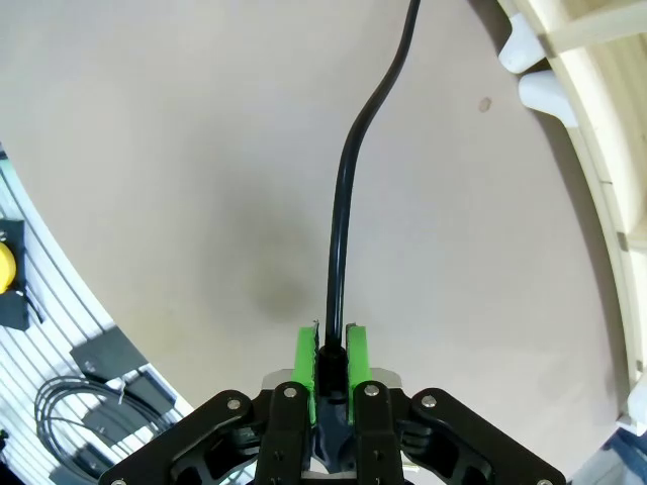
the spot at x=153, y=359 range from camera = 26.8 cm.
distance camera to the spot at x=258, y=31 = 23.6 cm.
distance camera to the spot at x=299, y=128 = 25.7 cm.
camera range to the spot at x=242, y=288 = 27.2 cm.
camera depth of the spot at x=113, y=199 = 24.1 cm.
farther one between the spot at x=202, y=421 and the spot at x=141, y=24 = The spot at x=141, y=24.
